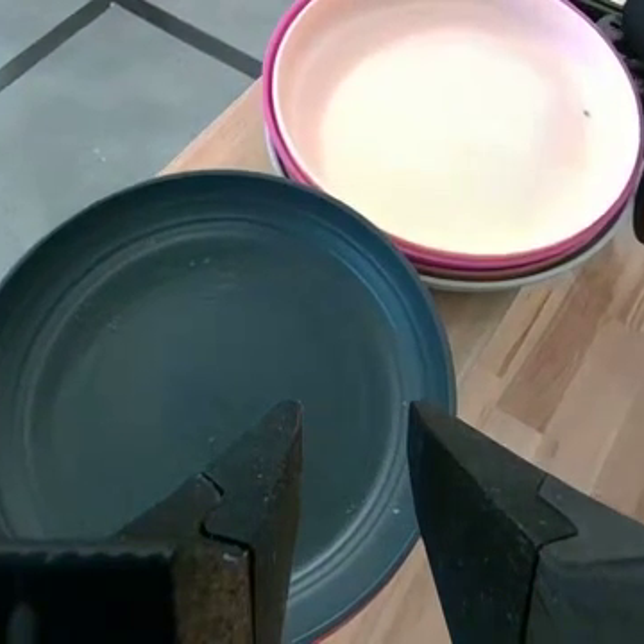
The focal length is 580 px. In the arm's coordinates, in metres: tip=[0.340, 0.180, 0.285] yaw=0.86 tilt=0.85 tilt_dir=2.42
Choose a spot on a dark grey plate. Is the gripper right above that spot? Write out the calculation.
Dark grey plate: pixel (181, 387)
Going straight down, the gripper lands at: (337, 533)
Gap right in the picture ≈ -0.064 m
Gap up in the picture ≈ 0.061 m
Picture right, in the arm's axes = (cos(yaw), sin(yaw)) = (cos(0.86), sin(0.86)) = (0.652, 0.758)
Picture up, in the arm's axes = (-sin(yaw), cos(yaw)) = (-0.758, 0.652)
Move = gap right · picture right + gap up · picture up = -0.064 · (0.652, 0.758) + 0.061 · (-0.758, 0.652) = (-0.088, -0.009) m
New position = tip + move = (0.340, 0.180) + (-0.088, -0.009) = (0.252, 0.171) m
Length of the move = √((-0.088)² + (-0.009)²) = 0.088 m
Lined up (within 0.02 m)? 0.088 ≥ 0.02, so no
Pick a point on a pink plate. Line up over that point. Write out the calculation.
Pink plate: pixel (451, 117)
Going straight down, the gripper lands at: (337, 533)
Gap right in the picture ≈ 0.067 m
Gap up in the picture ≈ 0.215 m
Picture right, in the arm's axes = (cos(yaw), sin(yaw)) = (cos(0.86), sin(0.86)) = (0.652, 0.758)
Picture up, in the arm's axes = (-sin(yaw), cos(yaw)) = (-0.758, 0.652)
Move = gap right · picture right + gap up · picture up = 0.067 · (0.652, 0.758) + 0.215 · (-0.758, 0.652) = (-0.119, 0.191) m
New position = tip + move = (0.340, 0.180) + (-0.119, 0.191) = (0.221, 0.371) m
Length of the move = √((-0.119)² + 0.191²) = 0.225 m
Lined up before the move (within 0.02 m)? 0.225 ≥ 0.02, so no
